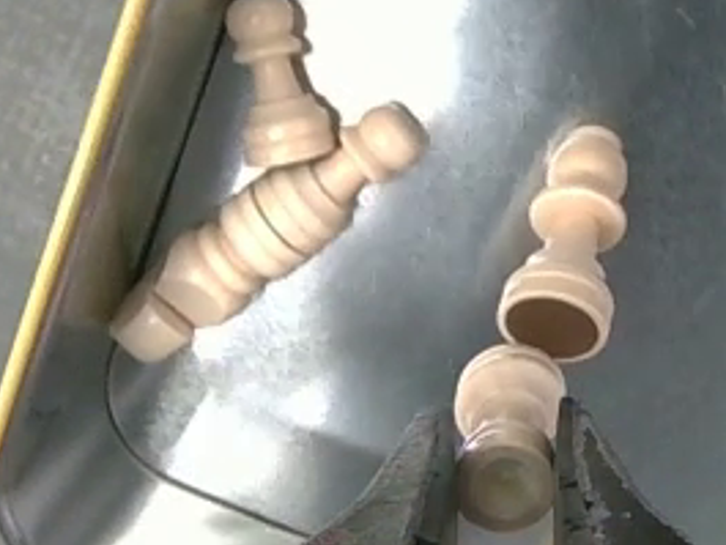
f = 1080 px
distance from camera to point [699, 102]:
18.0 centimetres
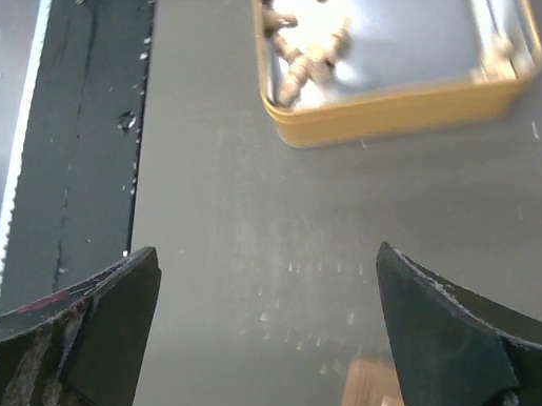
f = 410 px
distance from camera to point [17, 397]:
6.7 centimetres
